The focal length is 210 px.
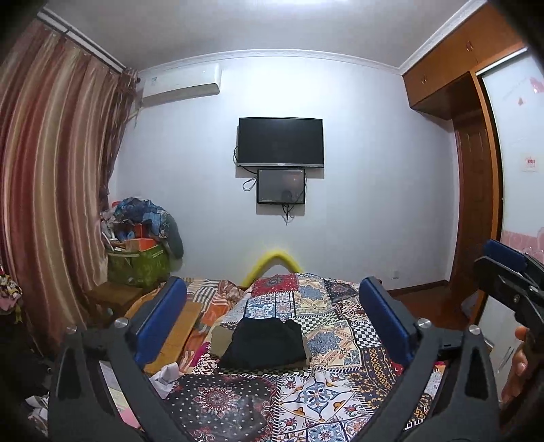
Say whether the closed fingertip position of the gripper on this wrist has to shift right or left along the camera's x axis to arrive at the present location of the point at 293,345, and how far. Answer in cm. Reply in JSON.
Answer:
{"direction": "right", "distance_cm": 6.0}

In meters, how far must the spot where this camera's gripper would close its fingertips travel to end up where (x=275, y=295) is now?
0.862

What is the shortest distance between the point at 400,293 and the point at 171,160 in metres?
2.671

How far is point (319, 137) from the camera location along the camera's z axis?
165.4 centimetres

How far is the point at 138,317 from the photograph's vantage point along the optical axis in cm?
7.5

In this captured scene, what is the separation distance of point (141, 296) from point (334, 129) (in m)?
1.967

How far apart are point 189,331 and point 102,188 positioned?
166.4 cm

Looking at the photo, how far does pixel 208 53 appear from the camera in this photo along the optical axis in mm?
1595

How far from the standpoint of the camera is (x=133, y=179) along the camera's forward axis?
1730 millimetres

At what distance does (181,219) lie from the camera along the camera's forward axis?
1772 mm

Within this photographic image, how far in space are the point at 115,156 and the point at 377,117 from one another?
104.63 inches

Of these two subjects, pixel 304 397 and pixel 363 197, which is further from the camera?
pixel 363 197

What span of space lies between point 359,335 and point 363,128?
1771mm

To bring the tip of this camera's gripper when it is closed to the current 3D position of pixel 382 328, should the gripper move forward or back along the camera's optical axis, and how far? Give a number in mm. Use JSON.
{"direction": "back", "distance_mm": 35}

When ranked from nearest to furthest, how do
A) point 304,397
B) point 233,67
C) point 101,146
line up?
point 304,397 < point 101,146 < point 233,67

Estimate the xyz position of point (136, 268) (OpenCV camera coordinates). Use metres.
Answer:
(-1.069, 0.377, 1.359)

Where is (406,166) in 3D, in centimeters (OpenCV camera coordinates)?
(133.7, -53.1, 173.4)

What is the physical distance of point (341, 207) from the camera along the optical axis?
1.773 meters

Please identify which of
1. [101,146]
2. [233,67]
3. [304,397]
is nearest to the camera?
[304,397]

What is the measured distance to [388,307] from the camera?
9.6 centimetres

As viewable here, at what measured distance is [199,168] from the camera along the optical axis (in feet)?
5.698

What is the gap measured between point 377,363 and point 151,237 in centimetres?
174.5

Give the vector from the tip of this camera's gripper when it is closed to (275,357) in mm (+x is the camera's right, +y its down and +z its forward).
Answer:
(9, 339, 351)

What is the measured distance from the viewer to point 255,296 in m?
0.972

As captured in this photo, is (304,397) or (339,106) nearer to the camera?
(304,397)

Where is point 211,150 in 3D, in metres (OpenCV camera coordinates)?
(-0.538, -0.616, 1.723)
